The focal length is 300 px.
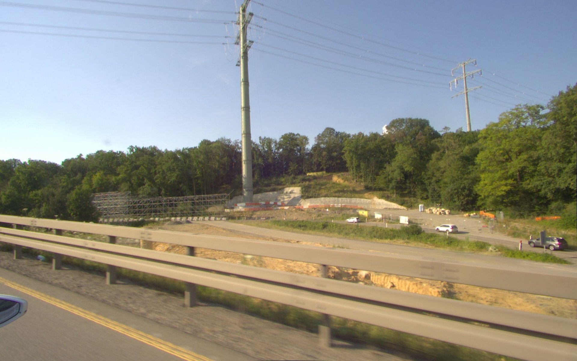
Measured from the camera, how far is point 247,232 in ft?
220

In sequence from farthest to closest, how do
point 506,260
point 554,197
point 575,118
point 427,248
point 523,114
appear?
point 523,114 > point 554,197 > point 575,118 > point 427,248 > point 506,260

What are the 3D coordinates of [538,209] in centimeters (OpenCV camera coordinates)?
(5462, 496, 6449)

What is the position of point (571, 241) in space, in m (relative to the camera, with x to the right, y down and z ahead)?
(41.62, 7.89, 43.42)

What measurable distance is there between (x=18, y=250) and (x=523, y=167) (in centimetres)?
9232

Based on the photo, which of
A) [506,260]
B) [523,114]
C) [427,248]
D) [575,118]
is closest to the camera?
[506,260]

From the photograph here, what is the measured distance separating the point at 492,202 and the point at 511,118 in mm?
20686

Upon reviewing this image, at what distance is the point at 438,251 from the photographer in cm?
4134

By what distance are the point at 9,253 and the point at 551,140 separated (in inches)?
2836

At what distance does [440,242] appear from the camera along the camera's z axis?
168 feet

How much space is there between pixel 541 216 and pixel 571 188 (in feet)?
26.1

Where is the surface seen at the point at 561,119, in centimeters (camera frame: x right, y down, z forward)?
(4975, -1161, 5386)

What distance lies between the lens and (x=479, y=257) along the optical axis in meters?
37.8

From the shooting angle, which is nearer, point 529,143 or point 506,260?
point 506,260

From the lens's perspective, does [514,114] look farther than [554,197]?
Yes

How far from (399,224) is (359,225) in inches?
415

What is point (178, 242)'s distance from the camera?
159ft

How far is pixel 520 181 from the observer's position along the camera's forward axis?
6774 centimetres

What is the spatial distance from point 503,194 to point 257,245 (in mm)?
54450

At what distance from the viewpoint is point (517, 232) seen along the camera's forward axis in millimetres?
53494

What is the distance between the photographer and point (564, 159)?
54.7m

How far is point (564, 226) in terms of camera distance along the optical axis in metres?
50.6
